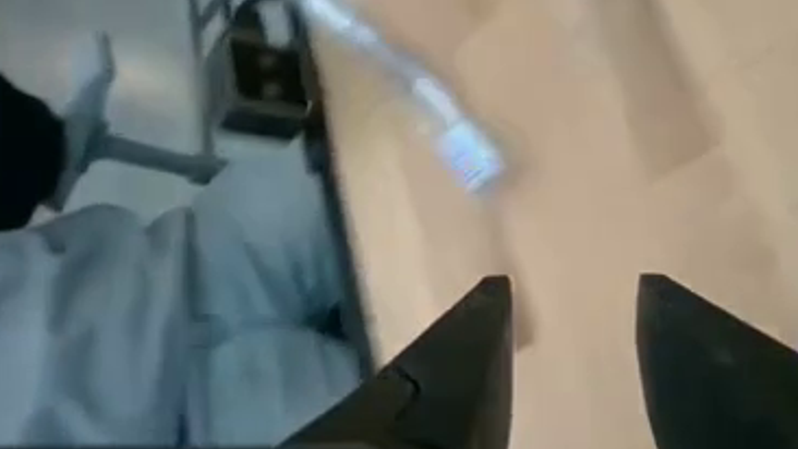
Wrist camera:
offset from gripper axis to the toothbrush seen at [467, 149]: left 2.5 cm, down 3.2 cm
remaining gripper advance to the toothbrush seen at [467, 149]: 17.6 cm
